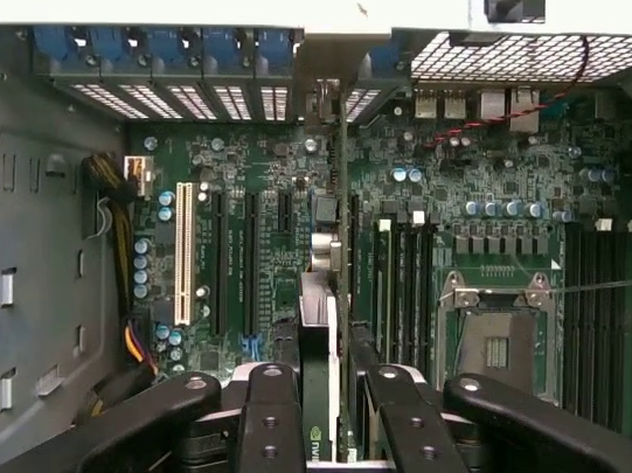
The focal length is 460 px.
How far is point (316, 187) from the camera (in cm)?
29.1
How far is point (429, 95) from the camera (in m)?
0.275
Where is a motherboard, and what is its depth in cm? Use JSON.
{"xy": [463, 256], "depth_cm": 29.2}
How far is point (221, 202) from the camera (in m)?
0.281
